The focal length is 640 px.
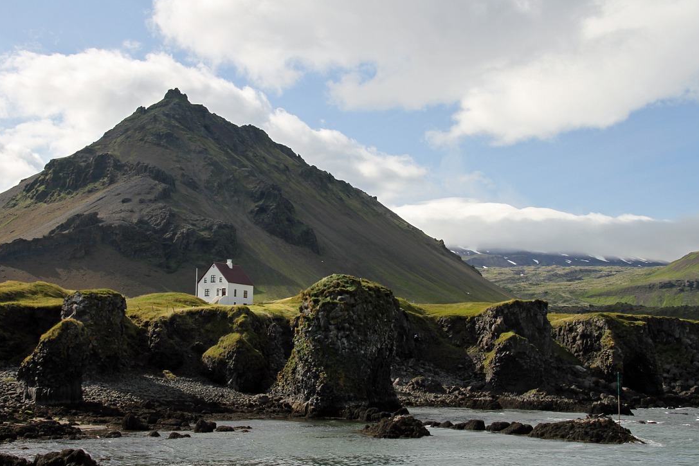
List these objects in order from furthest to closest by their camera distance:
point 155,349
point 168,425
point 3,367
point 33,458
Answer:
point 155,349 > point 3,367 > point 168,425 > point 33,458

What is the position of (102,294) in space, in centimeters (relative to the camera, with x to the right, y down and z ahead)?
(-2783, 692, 7163)

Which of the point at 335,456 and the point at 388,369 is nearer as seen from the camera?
the point at 335,456

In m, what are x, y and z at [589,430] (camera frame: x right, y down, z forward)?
(18.47, 15.30, 50.24)

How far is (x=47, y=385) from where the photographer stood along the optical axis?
184 feet

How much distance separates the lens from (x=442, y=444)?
4674 cm

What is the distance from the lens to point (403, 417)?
5179 cm

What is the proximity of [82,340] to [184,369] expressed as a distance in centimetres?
1709

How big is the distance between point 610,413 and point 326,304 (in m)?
34.0

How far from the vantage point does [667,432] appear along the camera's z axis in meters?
57.6

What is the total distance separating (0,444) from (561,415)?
54.7 meters

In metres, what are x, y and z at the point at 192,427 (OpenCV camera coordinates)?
(-12.85, 15.93, 52.18)

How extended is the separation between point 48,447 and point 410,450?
23057mm

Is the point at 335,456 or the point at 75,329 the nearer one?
the point at 335,456

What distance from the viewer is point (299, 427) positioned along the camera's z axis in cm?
5343

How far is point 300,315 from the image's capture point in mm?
67564

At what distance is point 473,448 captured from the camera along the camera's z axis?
148ft

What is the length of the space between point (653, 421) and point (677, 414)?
12051 millimetres

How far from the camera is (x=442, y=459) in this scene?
40535 mm

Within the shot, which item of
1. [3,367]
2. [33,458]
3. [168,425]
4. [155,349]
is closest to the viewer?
[33,458]

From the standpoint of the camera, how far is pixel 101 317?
69444 mm

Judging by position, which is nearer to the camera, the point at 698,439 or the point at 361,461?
the point at 361,461

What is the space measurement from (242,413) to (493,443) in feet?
83.0
